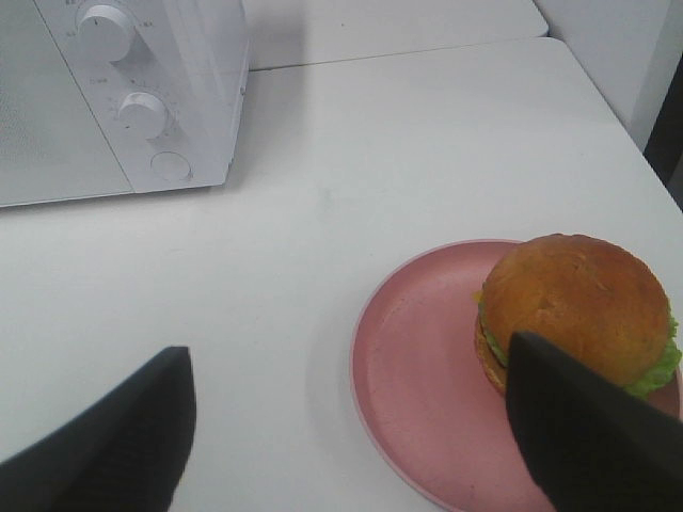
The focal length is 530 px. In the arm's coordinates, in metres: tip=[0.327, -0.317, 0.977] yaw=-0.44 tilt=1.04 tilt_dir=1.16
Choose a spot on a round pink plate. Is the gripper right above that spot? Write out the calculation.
Round pink plate: at (430, 410)
Going straight down, the gripper lands: below the picture
Offset right in the picture ~ 0.050 m
Offset up in the picture ~ 0.090 m
Picture right, in the arm's axes = (cos(yaw), sin(yaw)) = (cos(-0.44), sin(-0.44)) = (0.905, -0.426)
Picture up, in the arm's axes = (-sin(yaw), cos(yaw)) = (0.426, 0.905)
Move = offset right * picture right + offset up * picture up = 0.050 * (0.905, -0.426) + 0.090 * (0.426, 0.905) = (0.084, 0.060) m
Goal = tip + move = (0.327, -0.317) + (0.084, 0.060) = (0.411, -0.257) m
Length of the move = sqrt(0.084**2 + 0.060**2) = 0.103 m
Lined up (within 0.02 m)? 0.103 >= 0.02, so no
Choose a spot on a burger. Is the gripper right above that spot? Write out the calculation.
Burger: at (577, 290)
Going straight down, the gripper lands: below the picture
Offset right in the picture ~ 0.123 m
Offset up in the picture ~ 0.119 m
Picture right, in the arm's axes = (cos(yaw), sin(yaw)) = (cos(-0.44), sin(-0.44)) = (0.905, -0.426)
Picture up, in the arm's axes = (-sin(yaw), cos(yaw)) = (0.426, 0.905)
Move = offset right * picture right + offset up * picture up = 0.123 * (0.905, -0.426) + 0.119 * (0.426, 0.905) = (0.162, 0.055) m
Goal = tip + move = (0.327, -0.317) + (0.162, 0.055) = (0.489, -0.262) m
Length of the move = sqrt(0.162**2 + 0.055**2) = 0.171 m
Lined up (within 0.02 m)? 0.171 >= 0.02, so no
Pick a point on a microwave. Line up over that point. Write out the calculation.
Microwave: at (122, 91)
Going straight down, the gripper lands: below the picture
Offset right in the picture ~ -0.189 m
Offset up in the picture ~ 0.335 m
Picture right, in the arm's axes = (cos(yaw), sin(yaw)) = (cos(-0.44), sin(-0.44)) = (0.905, -0.426)
Picture up, in the arm's axes = (-sin(yaw), cos(yaw)) = (0.426, 0.905)
Move = offset right * picture right + offset up * picture up = -0.189 * (0.905, -0.426) + 0.335 * (0.426, 0.905) = (-0.028, 0.384) m
Goal = tip + move = (0.327, -0.317) + (-0.028, 0.384) = (0.299, 0.067) m
Length of the move = sqrt((-0.028)**2 + 0.384**2) = 0.385 m
Lined up before the move (within 0.02 m)? 0.385 >= 0.02, so no
